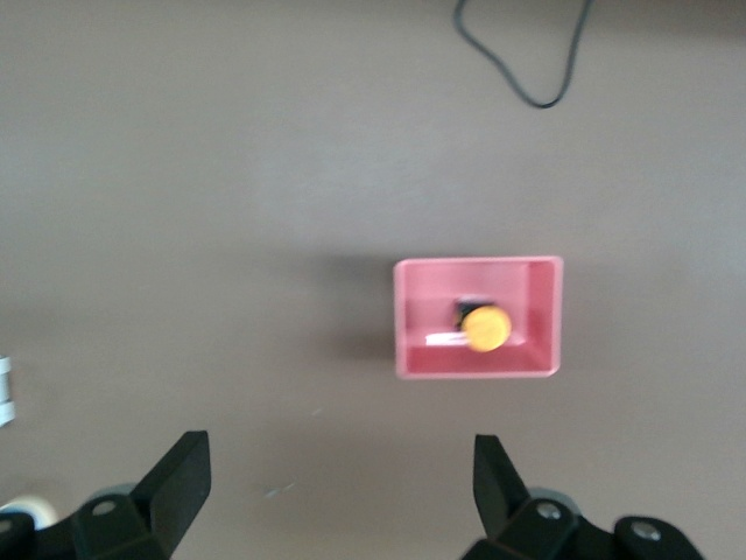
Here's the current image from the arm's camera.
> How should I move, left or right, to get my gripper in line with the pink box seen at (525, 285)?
From what I can see, right.
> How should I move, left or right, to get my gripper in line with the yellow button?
From what I can see, right.
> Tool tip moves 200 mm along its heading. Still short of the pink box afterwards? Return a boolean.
true
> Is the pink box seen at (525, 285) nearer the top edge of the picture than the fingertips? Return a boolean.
True.
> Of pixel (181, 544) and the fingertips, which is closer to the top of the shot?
The fingertips are nearer the top of the shot than pixel (181, 544).
